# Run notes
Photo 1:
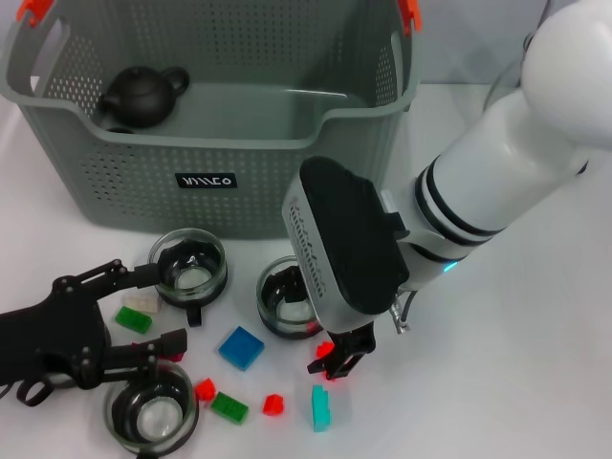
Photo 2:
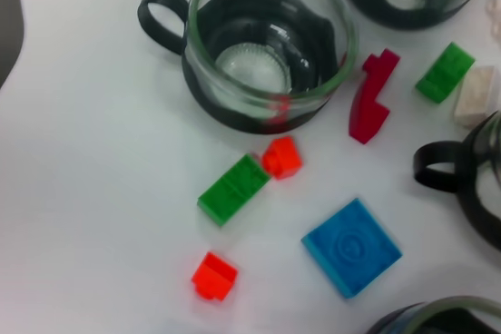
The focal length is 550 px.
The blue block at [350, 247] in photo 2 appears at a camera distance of 24.6 centimeters.
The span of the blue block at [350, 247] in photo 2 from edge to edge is 3.4 centimeters.
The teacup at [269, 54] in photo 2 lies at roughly 28.3 centimeters from the camera.
